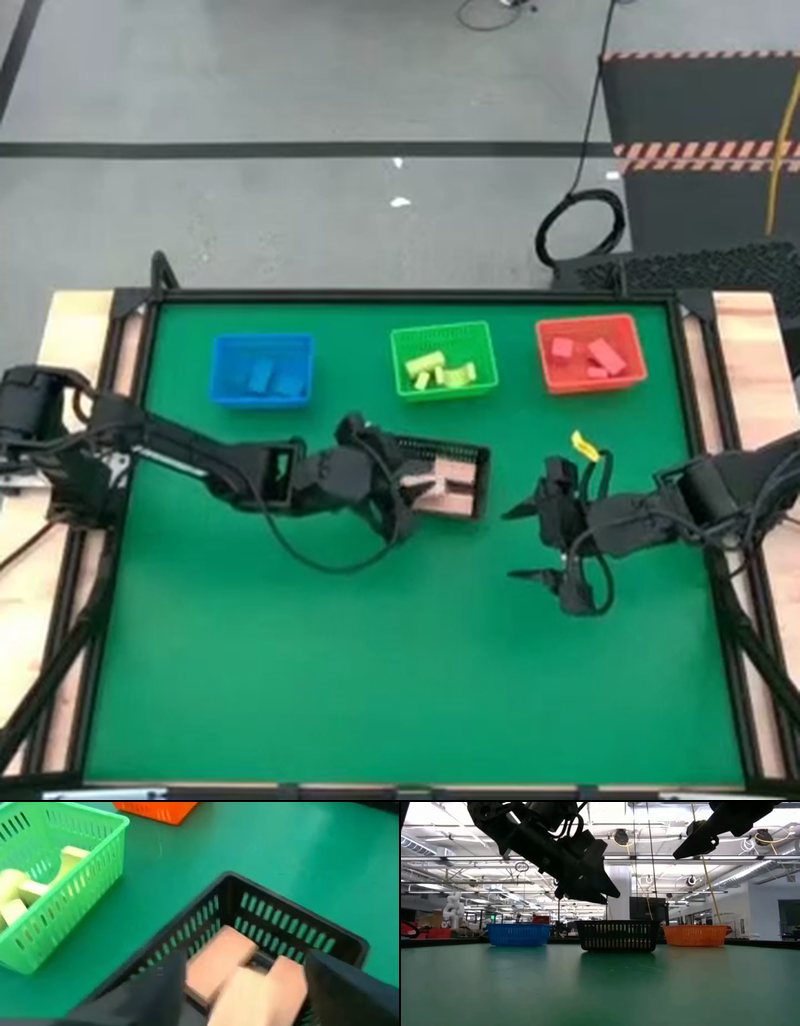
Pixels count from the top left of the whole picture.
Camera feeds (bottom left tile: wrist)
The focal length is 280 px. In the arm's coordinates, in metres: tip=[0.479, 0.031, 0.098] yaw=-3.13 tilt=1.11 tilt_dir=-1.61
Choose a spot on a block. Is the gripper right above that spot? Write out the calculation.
Block: at (252, 1009)
Where the gripper would land: (230, 1018)
Offset right in the picture ≈ 0.012 m
Offset up in the picture ≈ 0.005 m
Picture right, in the arm's axes = (cos(yaw), sin(yaw)) = (cos(-3.13), sin(-3.13)) = (-1.000, -0.012)
Picture up, in the arm's axes = (-sin(yaw), cos(yaw)) = (0.012, -1.000)
Move = offset right × picture right + offset up × picture up = 0.012 × (-1.000, -0.012) + 0.005 × (0.012, -1.000) = (-0.012, -0.005) m
Goal = tip + move = (0.479, 0.031) + (-0.012, -0.005) = (0.467, 0.026) m
Length of the move = √((-0.012)² + (-0.005)²) = 0.013 m
Lined up (within 0.02 m)? 0.013 < 0.02, so yes
